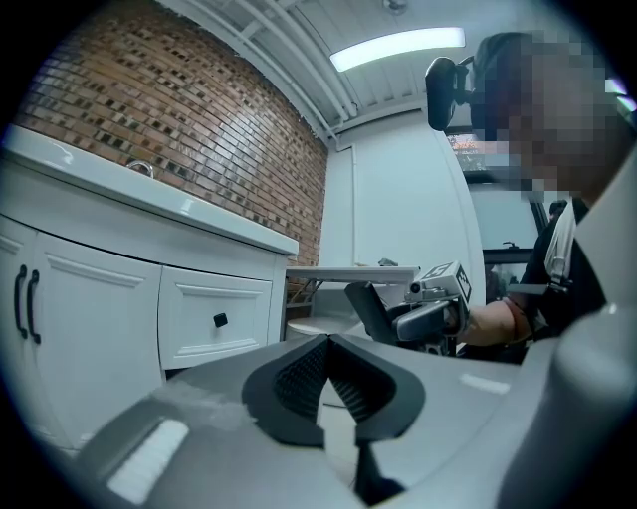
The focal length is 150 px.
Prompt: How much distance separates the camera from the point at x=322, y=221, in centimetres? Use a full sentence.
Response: The point at x=322, y=221 is at a depth of 154.9 cm.

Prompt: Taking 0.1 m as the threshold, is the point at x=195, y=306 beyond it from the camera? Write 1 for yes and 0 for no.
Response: 1

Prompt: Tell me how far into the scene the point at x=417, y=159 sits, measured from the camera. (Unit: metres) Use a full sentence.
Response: In this image, the depth of the point at x=417, y=159 is roughly 1.155 m.

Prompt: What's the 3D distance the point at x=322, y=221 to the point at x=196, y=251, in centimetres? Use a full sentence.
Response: As the crow flies, the point at x=322, y=221 to the point at x=196, y=251 is 134.9 cm.

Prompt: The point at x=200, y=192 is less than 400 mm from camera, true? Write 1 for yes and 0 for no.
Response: 0

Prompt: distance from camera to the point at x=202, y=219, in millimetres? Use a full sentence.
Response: In camera coordinates, the point at x=202, y=219 has a depth of 262 mm.

